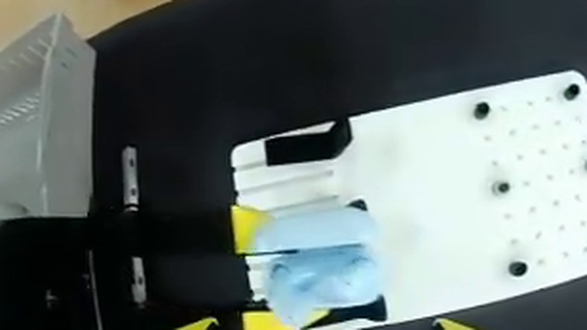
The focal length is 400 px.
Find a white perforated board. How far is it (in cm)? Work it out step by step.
Position in the image: (426, 164)
Opposite edges: (406, 104), (457, 310)
Size in the image = √((457 - 406)² + (310 - 104)²) = 212 px
Actual size ≈ 15.9 cm
Depth = focal length × actual size / size in the image = 400 × 15.9 / 212 = 30.0 cm
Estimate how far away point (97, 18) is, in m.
1.362
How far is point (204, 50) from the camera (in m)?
0.351
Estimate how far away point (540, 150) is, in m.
0.278
